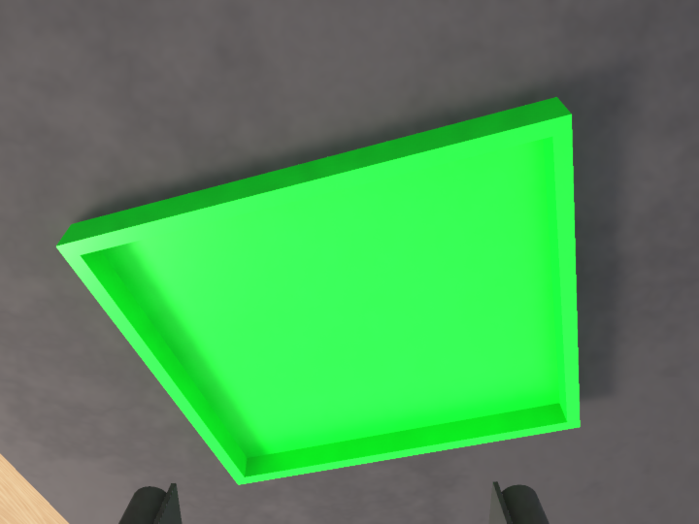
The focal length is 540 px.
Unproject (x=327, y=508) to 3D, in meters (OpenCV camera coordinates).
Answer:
(-0.015, 0.171, 0.374)

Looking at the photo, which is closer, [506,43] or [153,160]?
[506,43]

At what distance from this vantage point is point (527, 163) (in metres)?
0.209

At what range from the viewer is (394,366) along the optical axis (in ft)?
0.917

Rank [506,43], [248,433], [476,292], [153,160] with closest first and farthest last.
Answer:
[506,43] < [153,160] < [476,292] < [248,433]

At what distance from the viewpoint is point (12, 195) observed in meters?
0.218

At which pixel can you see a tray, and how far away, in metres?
[359, 297], 0.250 metres

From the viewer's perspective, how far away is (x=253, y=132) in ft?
0.664

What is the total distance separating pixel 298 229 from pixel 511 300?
0.345ft

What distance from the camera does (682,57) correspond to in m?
0.188

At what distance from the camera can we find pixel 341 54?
185 mm

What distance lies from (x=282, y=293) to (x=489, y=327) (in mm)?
101

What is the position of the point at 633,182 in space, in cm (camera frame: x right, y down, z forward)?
(11.5, -3.2, 21.8)

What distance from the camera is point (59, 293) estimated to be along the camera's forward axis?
250 mm

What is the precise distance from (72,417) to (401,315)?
0.652 feet

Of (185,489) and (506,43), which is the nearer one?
(506,43)

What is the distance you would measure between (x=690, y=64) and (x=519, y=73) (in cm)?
6.0

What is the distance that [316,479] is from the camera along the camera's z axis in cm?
35.1
